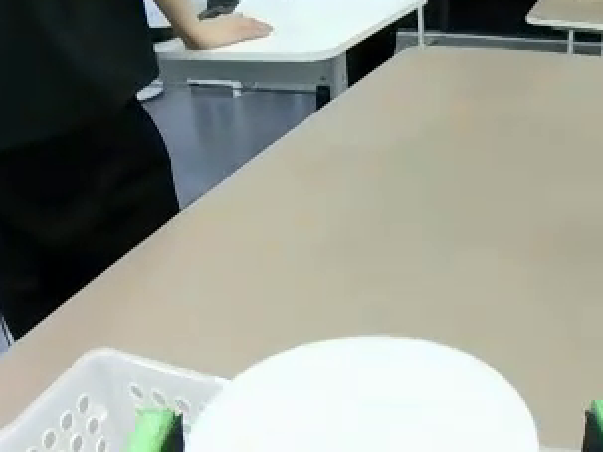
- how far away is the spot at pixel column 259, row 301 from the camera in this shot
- Close to 46.4 cm.
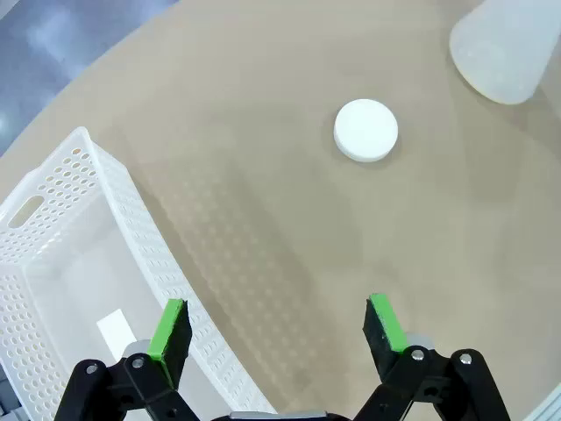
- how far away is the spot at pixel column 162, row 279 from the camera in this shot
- Close to 21.6 cm.
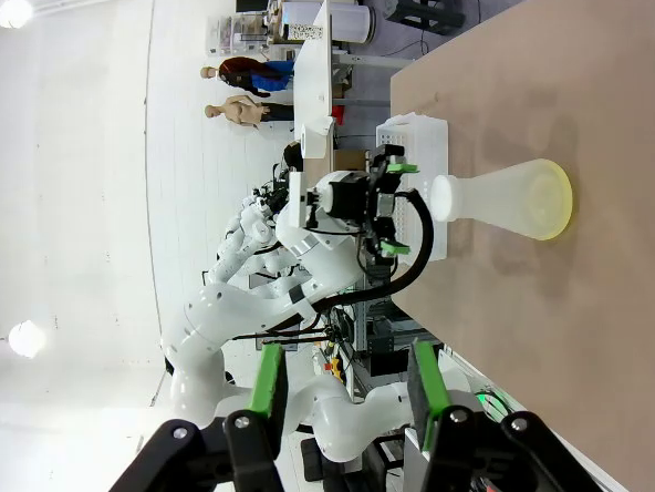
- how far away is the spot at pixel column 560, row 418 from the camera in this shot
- Close to 43.7 cm.
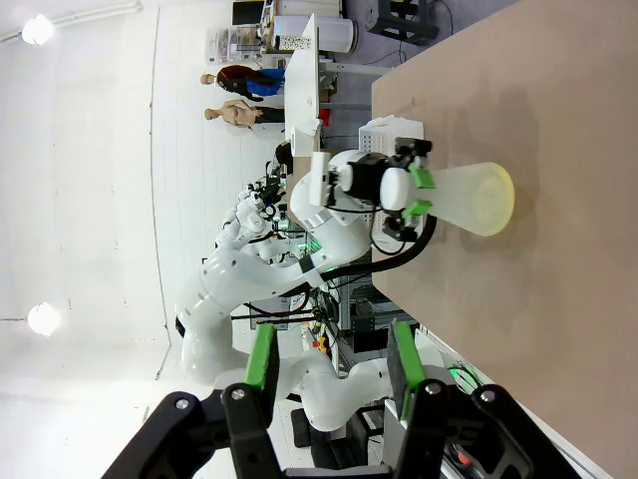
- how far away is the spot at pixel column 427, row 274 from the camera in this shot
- Close to 74.6 cm.
